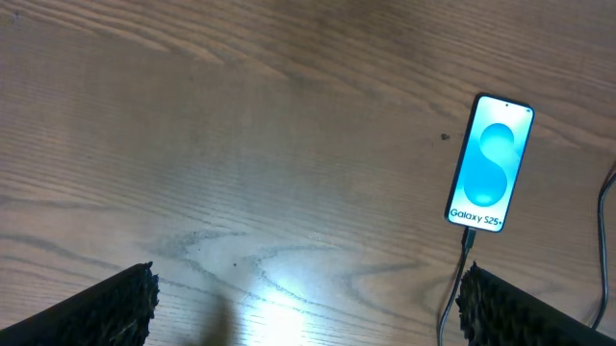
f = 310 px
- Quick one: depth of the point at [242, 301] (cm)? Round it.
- 37 cm
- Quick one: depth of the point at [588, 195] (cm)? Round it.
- 40 cm
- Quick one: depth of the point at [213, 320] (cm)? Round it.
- 37 cm
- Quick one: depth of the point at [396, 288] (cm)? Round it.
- 39 cm
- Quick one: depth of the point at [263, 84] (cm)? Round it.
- 35 cm
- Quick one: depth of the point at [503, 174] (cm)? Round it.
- 38 cm
